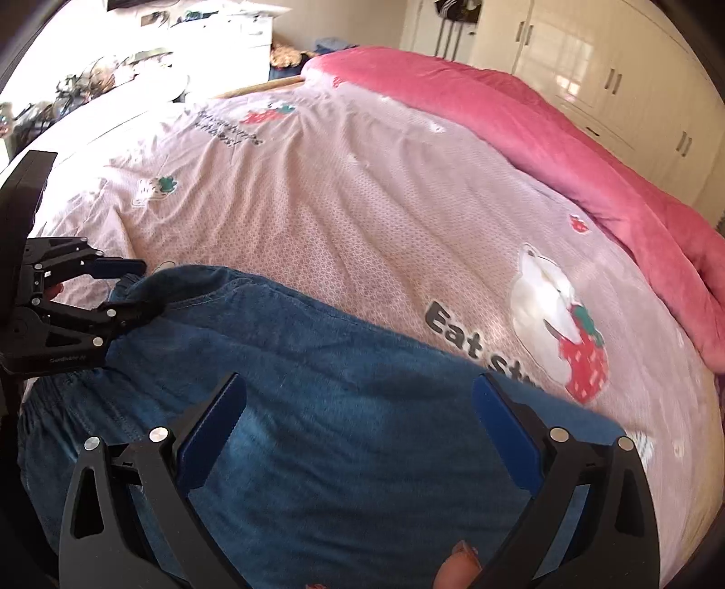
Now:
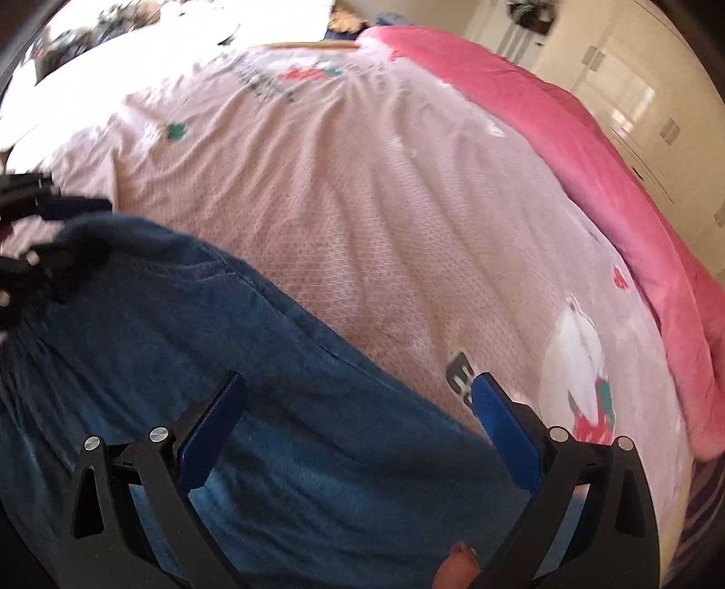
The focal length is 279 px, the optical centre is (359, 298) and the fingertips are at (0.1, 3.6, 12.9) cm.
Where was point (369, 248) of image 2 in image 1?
[344, 241]
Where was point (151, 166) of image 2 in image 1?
[153, 215]
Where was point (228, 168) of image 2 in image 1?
[220, 206]
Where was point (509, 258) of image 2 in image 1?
[464, 227]
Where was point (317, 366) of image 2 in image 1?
[322, 324]
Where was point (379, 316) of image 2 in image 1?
[361, 286]
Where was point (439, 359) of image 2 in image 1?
[417, 309]
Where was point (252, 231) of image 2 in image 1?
[251, 247]
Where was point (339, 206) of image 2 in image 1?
[314, 216]
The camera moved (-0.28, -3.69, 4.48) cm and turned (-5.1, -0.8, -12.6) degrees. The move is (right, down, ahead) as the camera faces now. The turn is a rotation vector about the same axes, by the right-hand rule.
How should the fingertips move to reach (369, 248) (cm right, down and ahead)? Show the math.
Match in image 1: (344, 241)
Lens distortion: small
Corrected for the turn = (344, 241) rotated by (5.1, 0.8, 12.6) degrees = (363, 213)
Disparity in y = 213 - 248 = -35 px
Pixels from centre = 213 - 298 = -85 px
Depth = (focal length * move down - pixels from centre * move ahead) / disparity = (279 * (-3.69) - (-85) * 4.48) / (-35) = (-1029.51 - (-380.8)) / (-35) = -648.71 / (-35) = 18.5 cm
Right of the camera = (x - centre x) * depth / focal length = (369 - 359) * 18.5 / 279 = 0.7 cm
Down from the camera = (y - centre y) * depth / focal length = (248 - 298) * 18.5 / 279 = -3.3 cm
Offset = (right, down, depth) - fingertips = (0.7, -3.3, 18.5) - (0.1, 3.6, 12.9) = (0.6, -6.9, 5.6) cm
Would closing now pinch that exact spot? no
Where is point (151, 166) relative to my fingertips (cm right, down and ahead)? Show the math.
Match in image 1: (153, 215)
Lens distortion: too large to triangulate
Estimated depth ~ 17.9 cm
Right of the camera ~ -19.0 cm
Down from the camera ~ -12.1 cm
Offset = (right, down, depth) - fingertips = (-19.0, -12.1, 17.9) - (0.1, 3.6, 12.9) = (-19.1, -15.7, 5.0) cm
Would closing now pinch that exact spot? no
